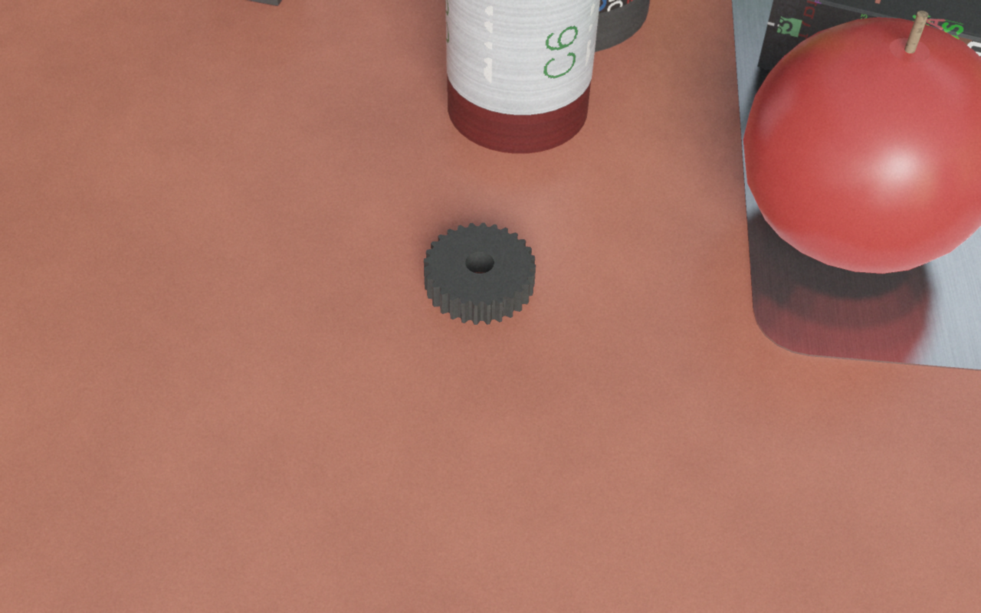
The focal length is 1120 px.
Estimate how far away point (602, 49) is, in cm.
36.5
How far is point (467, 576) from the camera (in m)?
0.244
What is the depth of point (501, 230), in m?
0.301
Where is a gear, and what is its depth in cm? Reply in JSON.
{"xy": [479, 290], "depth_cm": 28.7}
